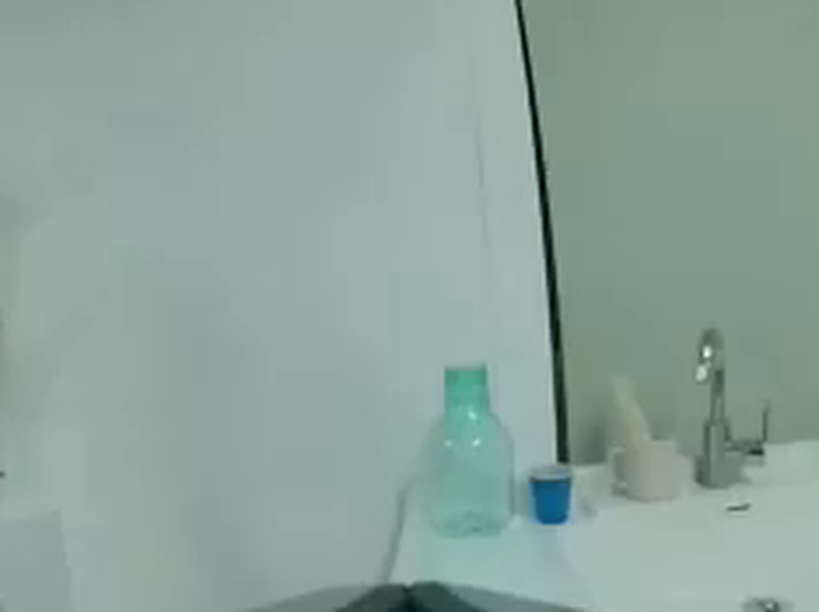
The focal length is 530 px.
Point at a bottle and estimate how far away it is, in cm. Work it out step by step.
Location: (470, 449)
Edges: (425, 452), (512, 452)
Size in the image = 512 - 425 = 87 px
Physical size ≈ 12.3 cm
Distance from the camera = focal length * physical size / size in the image = 530 * 12.3 / 87 = 74.9 cm
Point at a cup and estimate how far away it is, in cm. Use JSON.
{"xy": [554, 480], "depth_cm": 72.5}
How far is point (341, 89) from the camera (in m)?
0.918
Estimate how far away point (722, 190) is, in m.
0.946
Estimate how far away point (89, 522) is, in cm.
93.7
